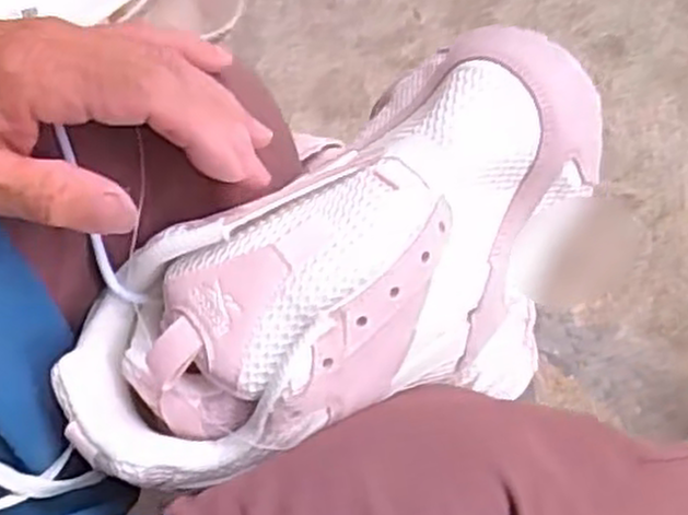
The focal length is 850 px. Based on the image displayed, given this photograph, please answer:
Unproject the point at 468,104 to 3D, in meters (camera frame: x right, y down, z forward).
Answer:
(0.047, -0.058, 0.320)

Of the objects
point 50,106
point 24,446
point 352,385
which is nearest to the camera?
point 50,106

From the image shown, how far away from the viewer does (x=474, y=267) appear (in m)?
0.319

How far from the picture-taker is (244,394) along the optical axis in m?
0.291

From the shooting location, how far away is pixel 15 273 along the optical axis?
32.5cm

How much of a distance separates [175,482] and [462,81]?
186 millimetres

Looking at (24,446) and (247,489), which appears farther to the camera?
(24,446)

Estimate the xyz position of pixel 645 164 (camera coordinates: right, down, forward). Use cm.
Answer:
(28.9, -8.9, 81.0)

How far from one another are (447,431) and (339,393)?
0.141 feet

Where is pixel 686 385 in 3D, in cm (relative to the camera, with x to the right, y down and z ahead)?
(28.9, 10.8, 71.0)

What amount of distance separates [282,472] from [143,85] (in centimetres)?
13.9

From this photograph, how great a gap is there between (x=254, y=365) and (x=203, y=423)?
0.130 feet

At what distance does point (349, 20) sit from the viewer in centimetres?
87.9

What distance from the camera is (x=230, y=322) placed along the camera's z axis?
0.291m

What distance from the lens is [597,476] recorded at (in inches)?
13.59

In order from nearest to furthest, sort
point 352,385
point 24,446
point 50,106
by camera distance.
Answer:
point 50,106 → point 352,385 → point 24,446

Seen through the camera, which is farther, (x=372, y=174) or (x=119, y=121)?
(x=372, y=174)

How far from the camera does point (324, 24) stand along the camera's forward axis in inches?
34.43

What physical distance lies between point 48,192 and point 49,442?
115mm

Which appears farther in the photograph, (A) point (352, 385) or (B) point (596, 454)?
(B) point (596, 454)

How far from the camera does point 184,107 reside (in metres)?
0.281

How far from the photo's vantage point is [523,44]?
13.03 inches

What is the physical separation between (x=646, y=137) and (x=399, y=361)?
0.604 meters
